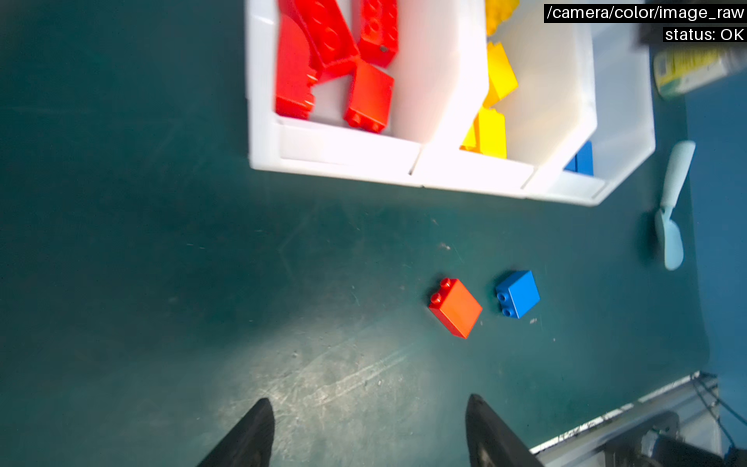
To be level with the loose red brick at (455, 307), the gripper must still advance 11.6 centimetres.
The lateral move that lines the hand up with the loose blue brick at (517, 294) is 14.7 centimetres to the right.
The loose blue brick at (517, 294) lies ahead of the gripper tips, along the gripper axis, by 14.7 centimetres.
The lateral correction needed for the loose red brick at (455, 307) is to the right.
